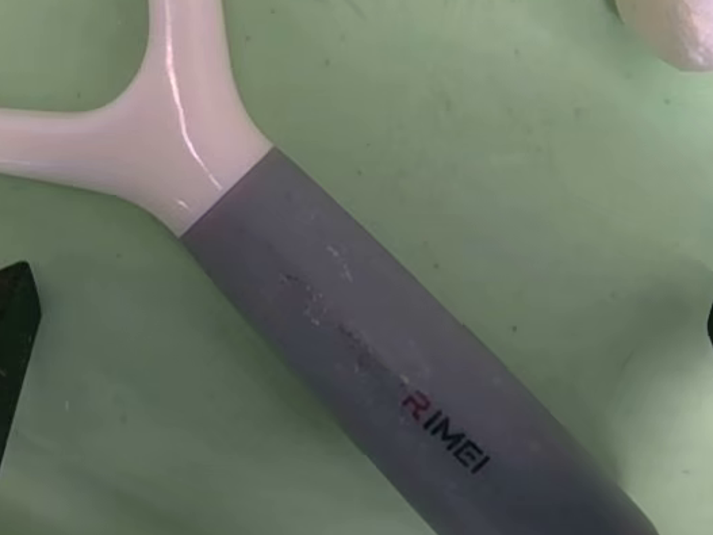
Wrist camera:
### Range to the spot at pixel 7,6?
The distance between the lens and the spot at pixel 7,6 is 4.5 in.

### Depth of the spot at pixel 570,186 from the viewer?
From the look of it, the spot at pixel 570,186 is 5.0 in from the camera.

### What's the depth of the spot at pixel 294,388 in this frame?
From the lens, the spot at pixel 294,388 is about 5.1 in away.

